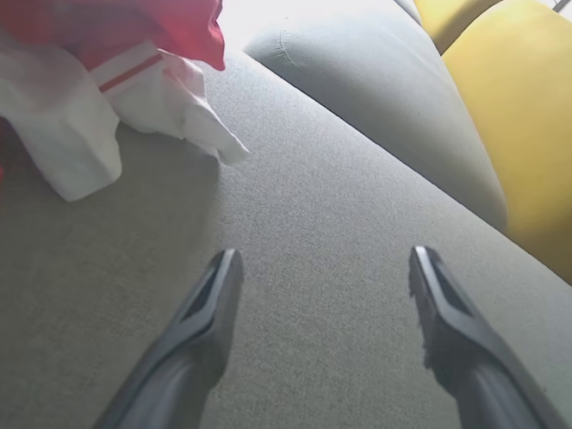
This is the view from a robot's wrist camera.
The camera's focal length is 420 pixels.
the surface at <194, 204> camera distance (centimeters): 24.9
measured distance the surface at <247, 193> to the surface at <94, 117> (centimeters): 10.3
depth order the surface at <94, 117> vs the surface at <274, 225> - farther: surface at <274, 225>
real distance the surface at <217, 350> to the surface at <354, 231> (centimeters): 24.7
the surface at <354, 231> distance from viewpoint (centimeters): 32.3
